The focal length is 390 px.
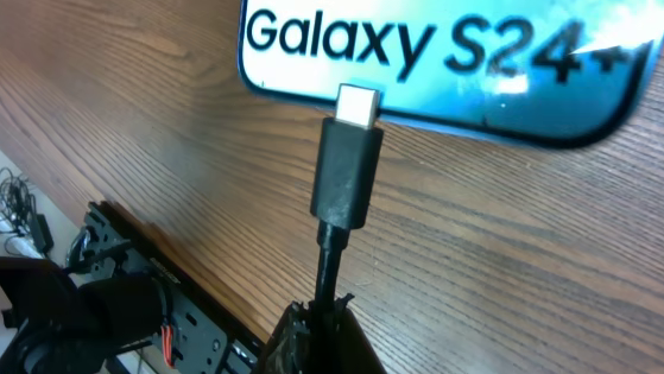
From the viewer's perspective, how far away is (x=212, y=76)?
0.38m

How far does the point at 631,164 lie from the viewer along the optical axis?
0.22 meters

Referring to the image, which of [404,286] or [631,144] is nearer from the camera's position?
[631,144]

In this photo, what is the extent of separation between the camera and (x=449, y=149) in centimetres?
26.9

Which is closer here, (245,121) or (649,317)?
(649,317)

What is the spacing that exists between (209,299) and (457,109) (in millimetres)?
362

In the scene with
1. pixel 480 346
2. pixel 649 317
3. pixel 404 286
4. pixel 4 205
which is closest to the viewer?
pixel 649 317

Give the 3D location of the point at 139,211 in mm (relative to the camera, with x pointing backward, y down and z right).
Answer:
(-434, 28, -218)

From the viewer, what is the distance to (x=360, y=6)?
7.1cm

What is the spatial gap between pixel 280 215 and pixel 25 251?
8.715 feet

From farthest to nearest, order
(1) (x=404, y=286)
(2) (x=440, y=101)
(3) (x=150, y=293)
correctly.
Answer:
(3) (x=150, y=293) → (1) (x=404, y=286) → (2) (x=440, y=101)

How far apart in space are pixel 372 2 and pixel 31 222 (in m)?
2.85

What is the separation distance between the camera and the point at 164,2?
40.8cm

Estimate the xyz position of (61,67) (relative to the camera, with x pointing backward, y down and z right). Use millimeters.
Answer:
(-511, -162, -365)

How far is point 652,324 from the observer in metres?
0.22

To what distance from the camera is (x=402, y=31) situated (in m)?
0.07

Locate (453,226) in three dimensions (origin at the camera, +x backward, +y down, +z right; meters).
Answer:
(-0.268, 0.027, 0.084)

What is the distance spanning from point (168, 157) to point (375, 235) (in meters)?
0.25

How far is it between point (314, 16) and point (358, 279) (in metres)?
0.25

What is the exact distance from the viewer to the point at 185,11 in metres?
0.39

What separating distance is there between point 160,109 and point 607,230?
16.10 inches

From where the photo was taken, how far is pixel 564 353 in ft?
0.78

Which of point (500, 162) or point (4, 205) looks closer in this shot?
point (500, 162)
